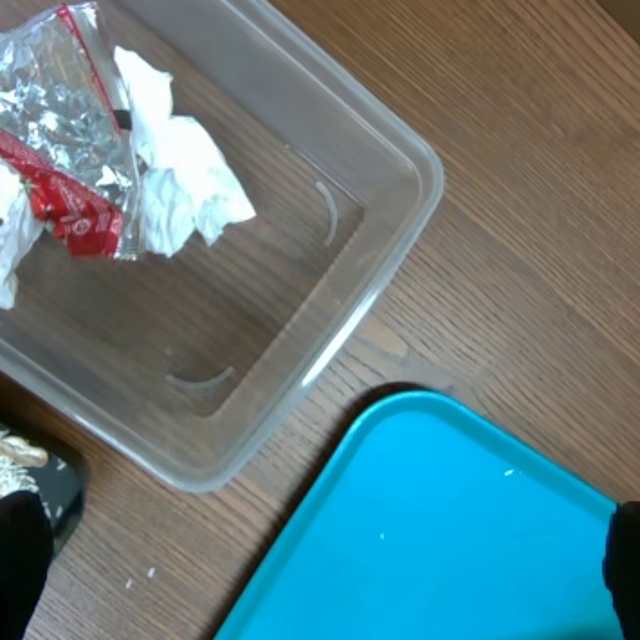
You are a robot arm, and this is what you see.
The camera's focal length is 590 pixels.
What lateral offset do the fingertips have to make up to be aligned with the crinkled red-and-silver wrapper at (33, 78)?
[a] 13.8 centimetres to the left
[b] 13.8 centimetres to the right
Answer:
a
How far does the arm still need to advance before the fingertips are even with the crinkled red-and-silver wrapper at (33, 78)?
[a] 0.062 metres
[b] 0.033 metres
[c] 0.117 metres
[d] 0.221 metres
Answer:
d
